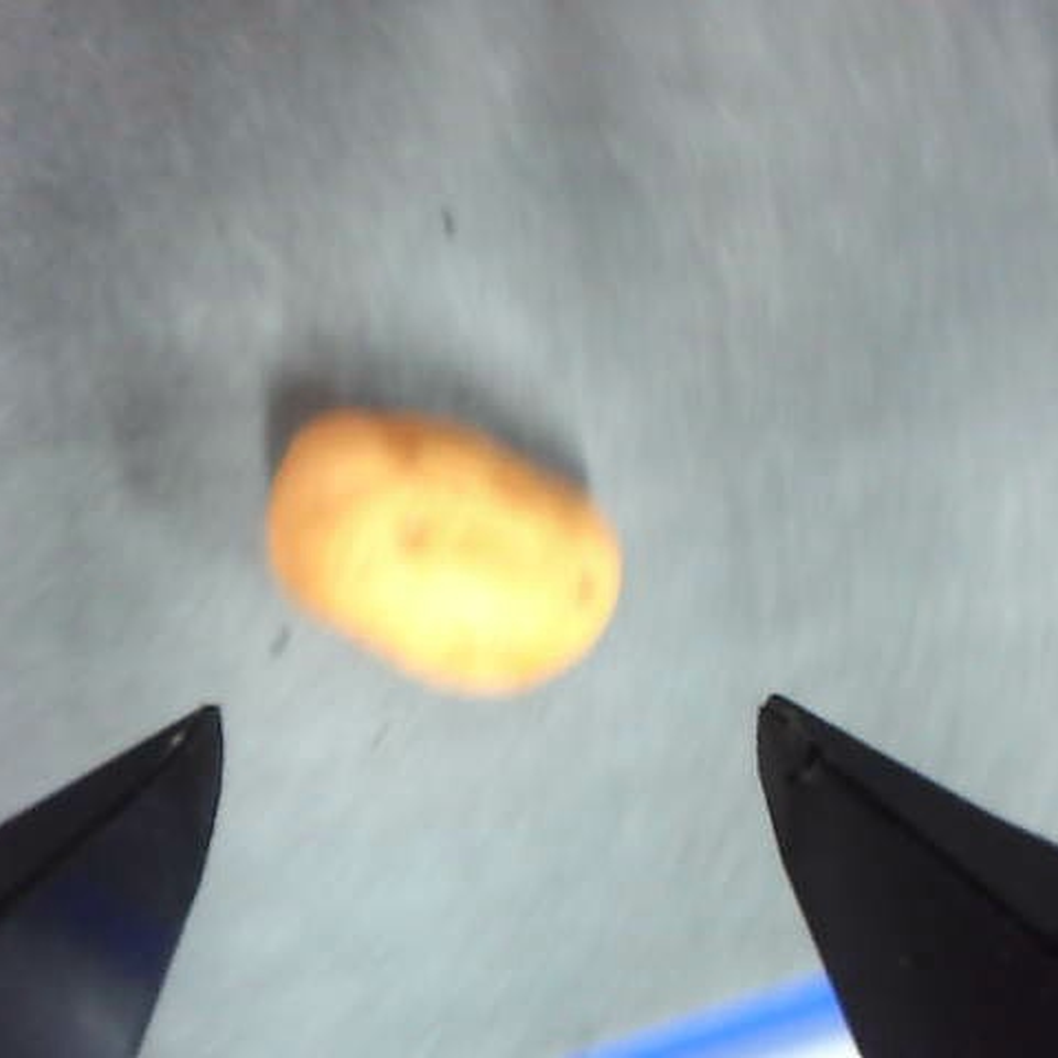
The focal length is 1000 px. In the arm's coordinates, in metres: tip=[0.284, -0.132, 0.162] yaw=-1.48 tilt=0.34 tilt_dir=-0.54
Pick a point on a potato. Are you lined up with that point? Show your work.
Potato: at (419, 538)
Going straight down, the gripper lands at: (404, 614)
Offset right in the image ≈ 0.004 m
Offset up in the image ≈ 0.018 m
Image right, in the arm's axes = (cos(yaw), sin(yaw)) = (cos(-1.48), sin(-1.48)) = (0.091, -0.996)
Image up, in the arm's axes = (-sin(yaw), cos(yaw)) = (0.996, 0.091)
Move = offset right · image right + offset up · image up = 0.004 · (0.091, -0.996) + 0.018 · (0.996, 0.091) = (0.018, -0.002) m
Target = tip + move = (0.284, -0.132) + (0.018, -0.002) = (0.302, -0.134) m
Distance to move = √(0.018² + (-0.002)²) = 0.018 m
Lined up (within 0.02 m)? 0.018 < 0.02, so yes
